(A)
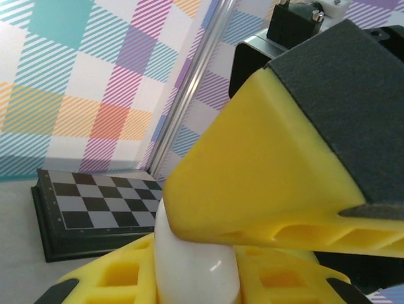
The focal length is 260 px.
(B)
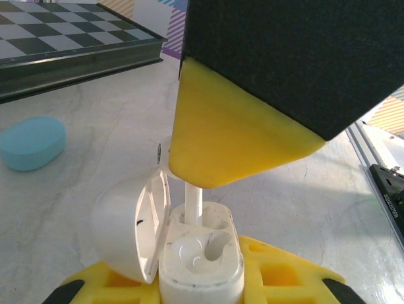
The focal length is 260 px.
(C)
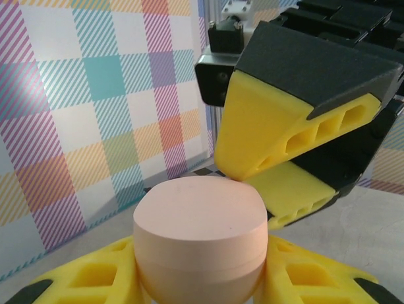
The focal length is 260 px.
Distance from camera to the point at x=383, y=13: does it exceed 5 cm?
Yes.
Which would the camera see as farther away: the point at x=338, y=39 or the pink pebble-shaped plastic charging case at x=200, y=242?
The point at x=338, y=39, it's more distant.
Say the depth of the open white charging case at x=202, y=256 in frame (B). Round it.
Its depth is about 6 cm.
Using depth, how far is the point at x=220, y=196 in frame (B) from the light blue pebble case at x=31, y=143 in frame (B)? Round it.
Straight line: 19 cm.
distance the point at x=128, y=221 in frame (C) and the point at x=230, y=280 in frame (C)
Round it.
About 54 cm.
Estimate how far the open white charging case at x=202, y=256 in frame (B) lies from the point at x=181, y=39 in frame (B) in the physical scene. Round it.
Around 62 cm, point to point.
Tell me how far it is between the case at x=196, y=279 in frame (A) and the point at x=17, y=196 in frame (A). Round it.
Roughly 49 cm in a straight line.
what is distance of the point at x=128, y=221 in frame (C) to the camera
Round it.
The camera is 56 cm from the point at x=128, y=221 in frame (C).
